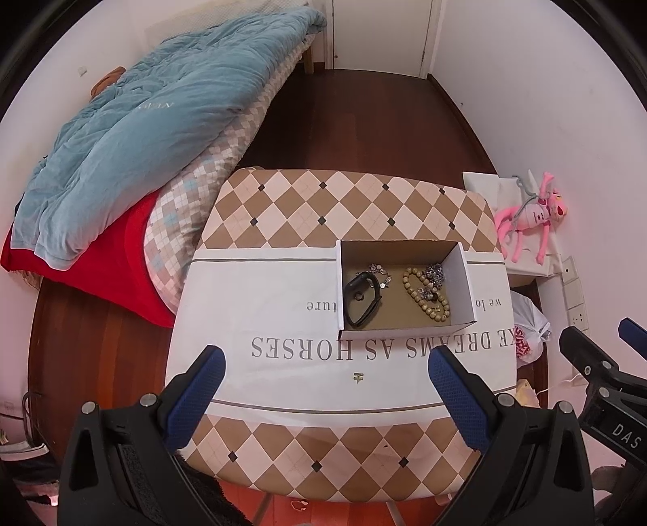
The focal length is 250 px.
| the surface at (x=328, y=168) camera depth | 43.0in. |
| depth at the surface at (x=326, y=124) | 49.4in. |
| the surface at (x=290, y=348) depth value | 13.3in. |
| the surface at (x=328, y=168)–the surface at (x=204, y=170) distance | 28.8in. |
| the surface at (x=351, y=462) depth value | 10.6in. |
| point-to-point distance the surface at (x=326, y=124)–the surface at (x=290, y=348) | 52.9in. |
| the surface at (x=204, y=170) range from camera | 18.7in. |
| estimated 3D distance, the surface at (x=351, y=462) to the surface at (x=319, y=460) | 1.7in. |
